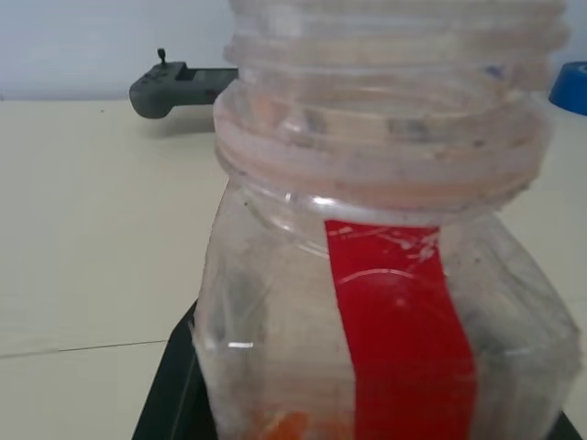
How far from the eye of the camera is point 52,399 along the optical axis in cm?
16.5

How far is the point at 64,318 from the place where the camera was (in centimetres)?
20.1

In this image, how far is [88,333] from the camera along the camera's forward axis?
193mm

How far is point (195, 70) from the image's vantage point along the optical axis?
1.351ft

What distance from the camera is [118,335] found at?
0.631 feet

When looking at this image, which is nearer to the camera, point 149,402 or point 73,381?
point 149,402

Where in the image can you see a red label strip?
[400, 340]

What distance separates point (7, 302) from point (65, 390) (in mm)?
81

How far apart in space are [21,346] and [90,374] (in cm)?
4.5

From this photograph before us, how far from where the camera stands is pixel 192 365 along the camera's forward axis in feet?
0.210

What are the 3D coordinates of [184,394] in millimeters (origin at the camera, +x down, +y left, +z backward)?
(29, 18, -59)

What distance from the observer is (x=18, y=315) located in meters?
0.203

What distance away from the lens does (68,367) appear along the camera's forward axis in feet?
0.583

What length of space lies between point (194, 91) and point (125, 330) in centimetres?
25.3

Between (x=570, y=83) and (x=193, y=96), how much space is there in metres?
0.482

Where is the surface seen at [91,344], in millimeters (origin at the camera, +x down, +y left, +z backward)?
(64, 106, -188)
